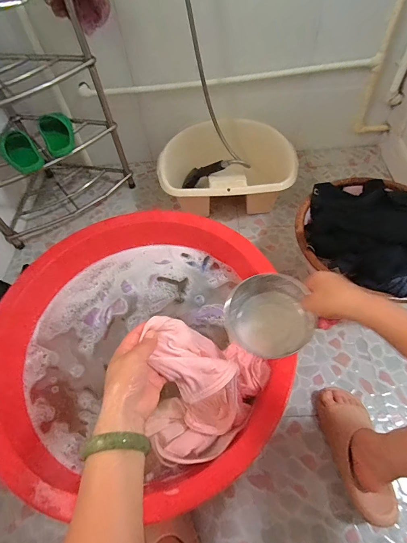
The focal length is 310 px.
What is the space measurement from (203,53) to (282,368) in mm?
935

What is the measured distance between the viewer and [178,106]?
1085 mm

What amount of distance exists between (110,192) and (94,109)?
282mm

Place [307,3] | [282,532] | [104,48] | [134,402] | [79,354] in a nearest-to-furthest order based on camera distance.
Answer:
[134,402]
[282,532]
[79,354]
[307,3]
[104,48]

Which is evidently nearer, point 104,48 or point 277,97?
point 104,48

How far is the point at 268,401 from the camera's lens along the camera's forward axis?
599 mm

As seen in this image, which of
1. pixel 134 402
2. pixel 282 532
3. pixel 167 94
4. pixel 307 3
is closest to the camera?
pixel 134 402

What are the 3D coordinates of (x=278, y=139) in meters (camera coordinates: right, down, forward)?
(0.251, -0.440, 1.019)

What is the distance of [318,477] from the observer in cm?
64.8

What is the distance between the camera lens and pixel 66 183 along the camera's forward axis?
1183 mm

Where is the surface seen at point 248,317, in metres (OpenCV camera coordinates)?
(0.076, 0.078, 0.518)

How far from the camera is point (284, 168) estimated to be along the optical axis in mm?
1066

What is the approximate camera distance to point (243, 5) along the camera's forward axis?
2.776 feet

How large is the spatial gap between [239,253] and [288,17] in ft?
2.286

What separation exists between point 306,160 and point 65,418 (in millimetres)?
1151

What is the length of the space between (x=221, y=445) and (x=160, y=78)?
43.45 inches

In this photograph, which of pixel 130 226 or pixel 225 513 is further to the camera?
pixel 130 226

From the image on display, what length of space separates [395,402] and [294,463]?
292mm

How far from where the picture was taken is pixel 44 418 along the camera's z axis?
67.3cm

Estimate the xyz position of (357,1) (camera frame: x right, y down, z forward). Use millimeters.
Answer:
(415, -728, 825)

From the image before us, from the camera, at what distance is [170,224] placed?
0.879 m

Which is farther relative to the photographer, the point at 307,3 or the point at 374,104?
the point at 374,104

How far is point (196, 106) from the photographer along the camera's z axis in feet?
3.546
